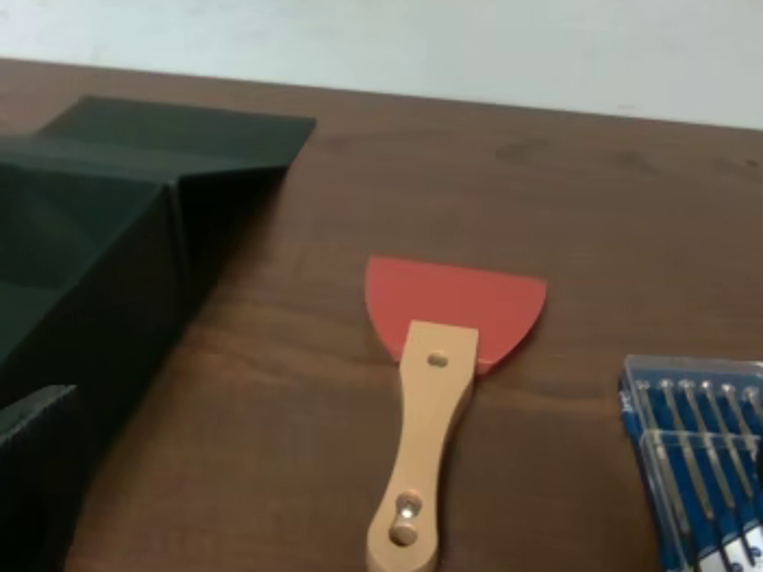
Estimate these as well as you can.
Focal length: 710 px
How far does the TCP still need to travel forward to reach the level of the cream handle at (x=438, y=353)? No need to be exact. about 8 inches
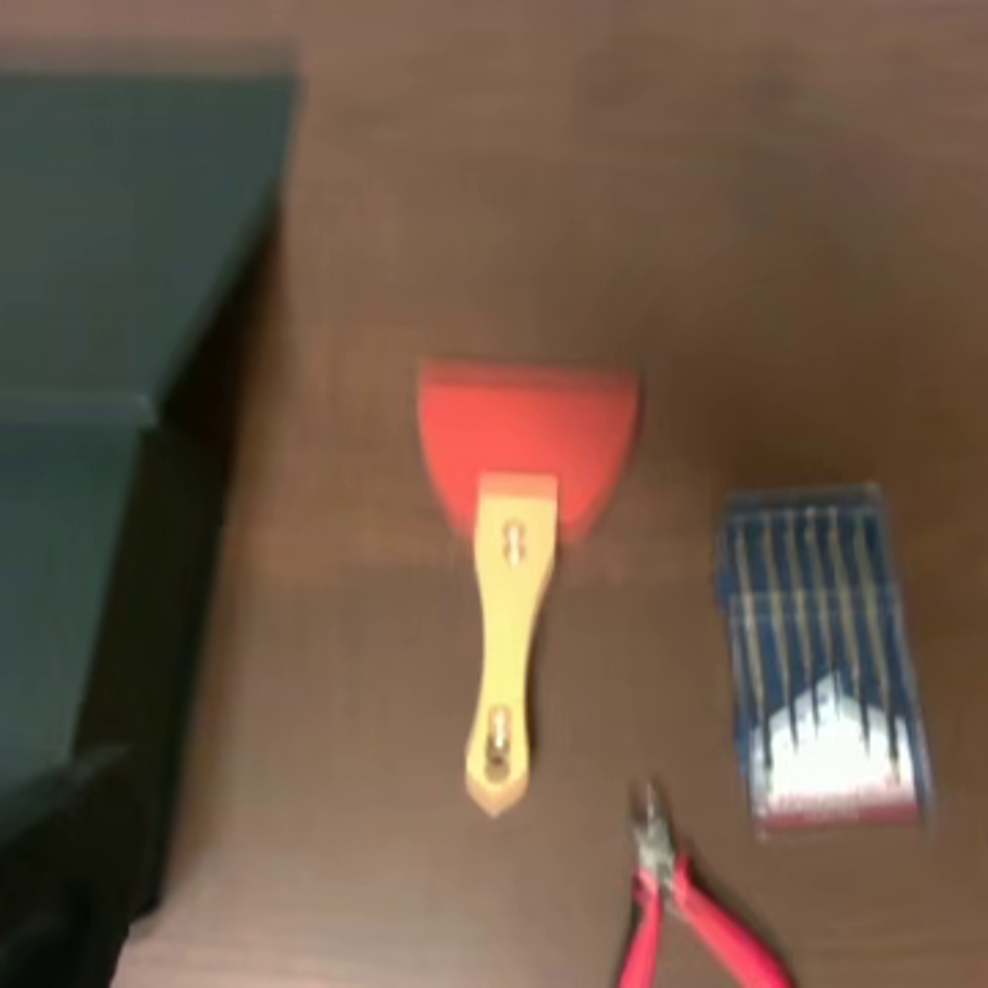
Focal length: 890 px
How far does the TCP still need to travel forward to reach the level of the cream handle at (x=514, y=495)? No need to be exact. about 11 inches
